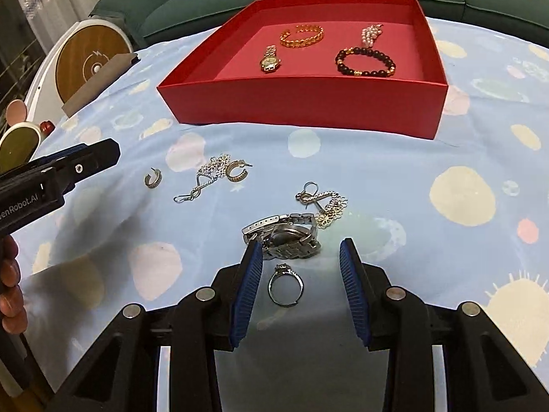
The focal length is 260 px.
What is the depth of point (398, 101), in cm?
15.0
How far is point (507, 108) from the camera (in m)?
0.17
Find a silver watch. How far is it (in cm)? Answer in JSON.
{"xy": [284, 235], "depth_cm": 13.4}
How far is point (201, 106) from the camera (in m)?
0.20
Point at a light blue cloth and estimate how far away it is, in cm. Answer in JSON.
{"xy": [518, 194], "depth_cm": 12.9}
